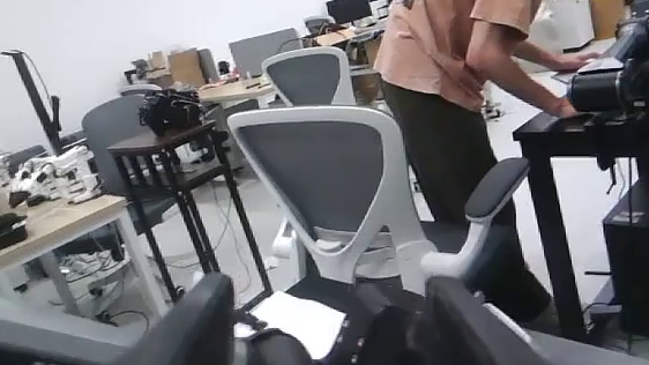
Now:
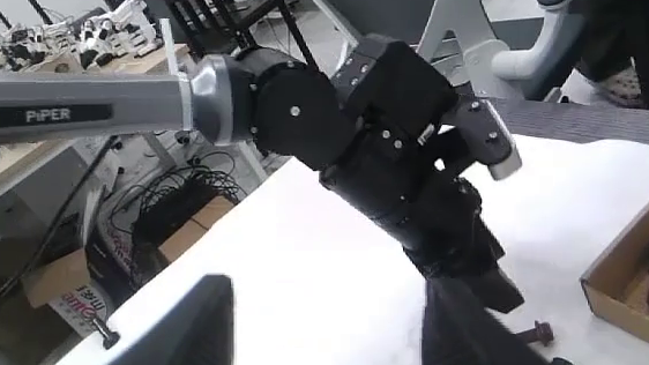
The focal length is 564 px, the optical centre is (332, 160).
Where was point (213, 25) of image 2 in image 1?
[155, 182]
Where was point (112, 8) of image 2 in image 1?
[57, 153]
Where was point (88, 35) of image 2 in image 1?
[25, 175]
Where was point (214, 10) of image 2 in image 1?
[159, 168]
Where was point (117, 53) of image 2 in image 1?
[50, 196]
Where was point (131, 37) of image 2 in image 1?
[69, 183]
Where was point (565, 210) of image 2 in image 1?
out of view
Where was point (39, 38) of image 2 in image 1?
out of view
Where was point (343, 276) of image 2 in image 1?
out of view
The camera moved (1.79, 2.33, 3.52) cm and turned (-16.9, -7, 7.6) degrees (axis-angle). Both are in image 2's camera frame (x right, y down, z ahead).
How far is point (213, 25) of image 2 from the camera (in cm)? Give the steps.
Same point in image 1: (155, 182)
Lens distortion: small
Corrected for the turn = (155, 182) rotated by (16.9, 7, -7.6) degrees = (218, 34)
Parallax in y = 34 - 25 = 9 px, too small to triangulate
Depth: about 226.0 cm
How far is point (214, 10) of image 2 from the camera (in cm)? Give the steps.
Same point in image 1: (159, 168)
Lens distortion: small
Corrected for the turn = (159, 168) rotated by (16.9, 7, -7.6) degrees = (219, 19)
Parallax in y = 19 - 10 = 9 px, too small to triangulate
Depth: about 221.0 cm
